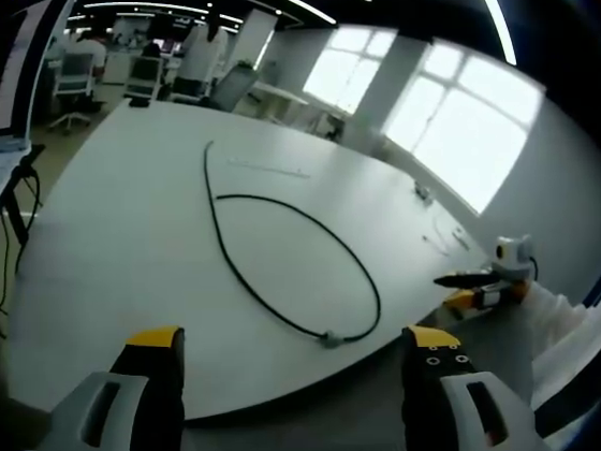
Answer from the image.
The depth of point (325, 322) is thirty-four centimetres.
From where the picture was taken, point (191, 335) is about twenty-three centimetres away.
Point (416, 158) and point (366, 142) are one hundred twelve centimetres apart.
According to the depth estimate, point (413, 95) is two hundred thirty-three centimetres from the camera.
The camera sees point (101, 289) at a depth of twenty centimetres.
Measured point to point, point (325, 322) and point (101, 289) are thirty-four centimetres apart.
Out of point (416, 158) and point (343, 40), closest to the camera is point (416, 158).
